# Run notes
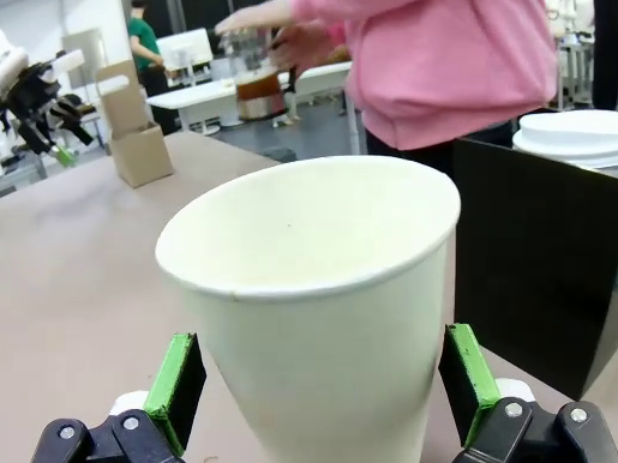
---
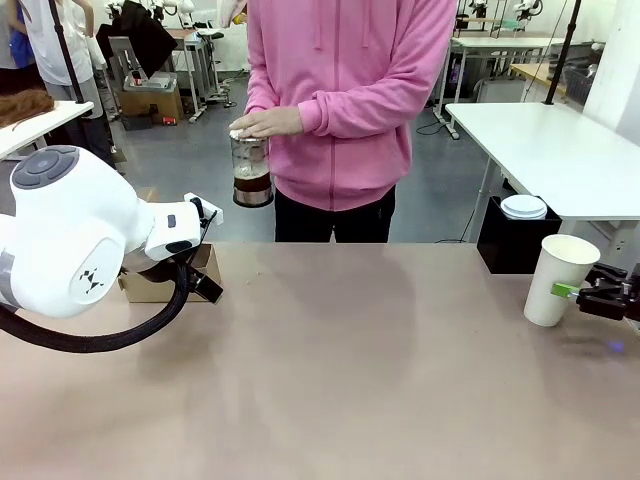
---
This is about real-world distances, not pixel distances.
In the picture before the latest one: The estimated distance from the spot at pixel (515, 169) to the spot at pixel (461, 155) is 0.04 meters.
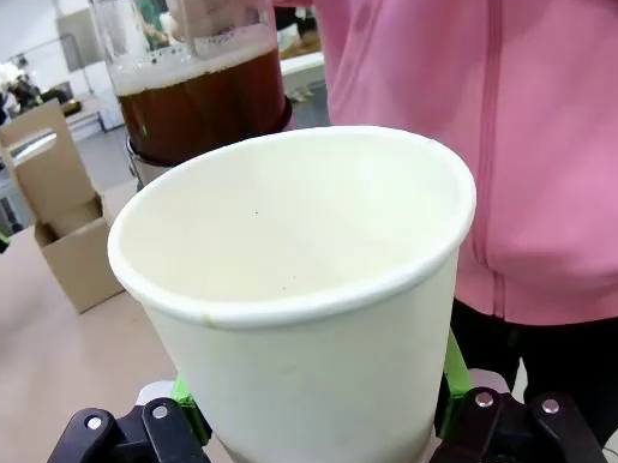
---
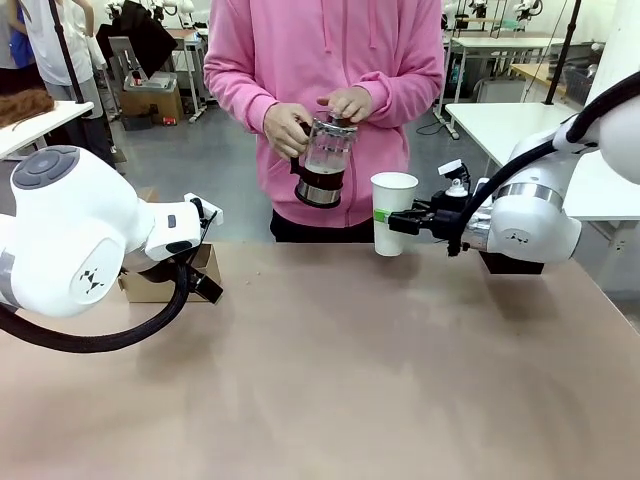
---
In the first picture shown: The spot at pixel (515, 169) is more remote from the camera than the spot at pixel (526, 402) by 0.12 meters.
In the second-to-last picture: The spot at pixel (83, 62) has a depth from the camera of 5.02 meters.
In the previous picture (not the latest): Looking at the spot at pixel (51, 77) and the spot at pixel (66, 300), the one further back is the spot at pixel (51, 77).
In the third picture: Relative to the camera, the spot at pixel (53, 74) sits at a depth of 4.83 meters.
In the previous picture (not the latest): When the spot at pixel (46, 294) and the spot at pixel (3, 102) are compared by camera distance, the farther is the spot at pixel (3, 102).
